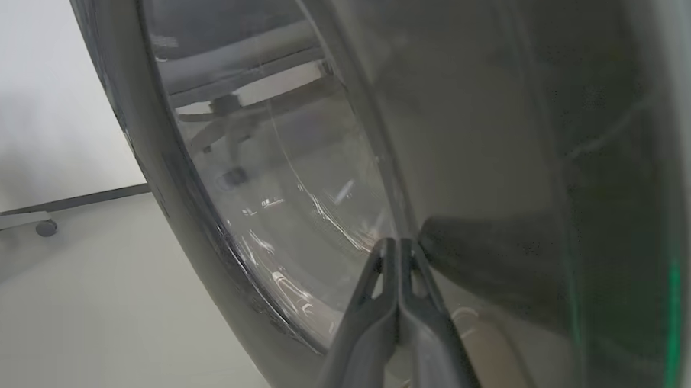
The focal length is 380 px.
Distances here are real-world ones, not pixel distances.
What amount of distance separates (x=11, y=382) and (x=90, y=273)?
1.175 ft

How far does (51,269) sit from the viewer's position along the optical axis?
113.0cm

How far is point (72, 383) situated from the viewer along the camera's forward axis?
720 mm

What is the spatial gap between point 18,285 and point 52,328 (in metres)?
0.316

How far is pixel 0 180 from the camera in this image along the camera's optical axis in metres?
1.578

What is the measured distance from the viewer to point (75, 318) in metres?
0.897

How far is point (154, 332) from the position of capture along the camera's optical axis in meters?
0.808

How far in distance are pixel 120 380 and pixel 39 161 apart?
1.230 metres

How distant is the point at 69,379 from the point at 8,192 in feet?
4.133

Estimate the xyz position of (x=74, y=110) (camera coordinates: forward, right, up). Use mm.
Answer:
(1456, -995, 308)

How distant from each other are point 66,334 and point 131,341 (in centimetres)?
17.6

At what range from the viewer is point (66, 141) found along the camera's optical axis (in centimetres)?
151.1

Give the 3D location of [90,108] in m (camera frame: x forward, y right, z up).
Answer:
(1.457, -0.937, 0.317)

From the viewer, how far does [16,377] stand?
0.756 metres

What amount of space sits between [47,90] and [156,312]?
1.066 metres

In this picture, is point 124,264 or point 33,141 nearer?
point 124,264

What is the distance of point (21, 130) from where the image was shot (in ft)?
4.872

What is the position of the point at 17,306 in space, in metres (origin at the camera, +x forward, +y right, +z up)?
(0.976, -0.803, -0.277)

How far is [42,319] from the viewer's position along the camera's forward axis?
35.85 inches
